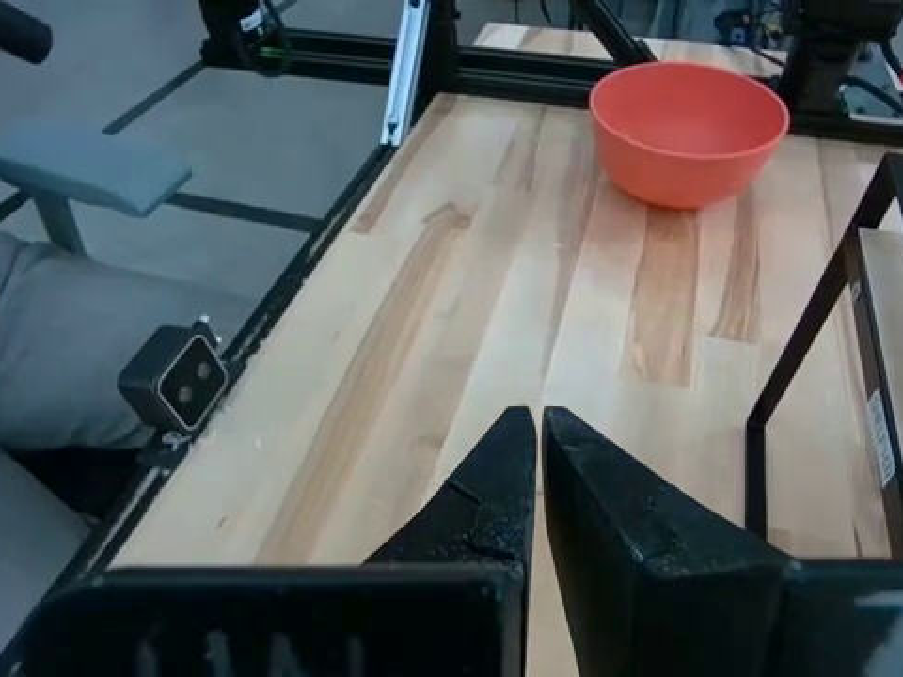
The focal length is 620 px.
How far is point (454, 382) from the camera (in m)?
0.387
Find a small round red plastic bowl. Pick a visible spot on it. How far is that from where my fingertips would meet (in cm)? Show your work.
Where the fingertips would meet: at (549, 442), depth ≈ 10.9 cm
Small round red plastic bowl: at (691, 123), depth ≈ 52.8 cm
Ahead = object depth - fingertip depth = 52.8 - 10.9 = 41.9 cm
Right of the fingertips ≈ 16.4 cm
Down from the fingertips ≈ -20.4 cm
Total distance = √(ahead² + right² + down²) = √(41.9² + 16.4² + (-20.4)²) = 49.4 cm
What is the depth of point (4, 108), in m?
2.510
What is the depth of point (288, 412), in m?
0.373
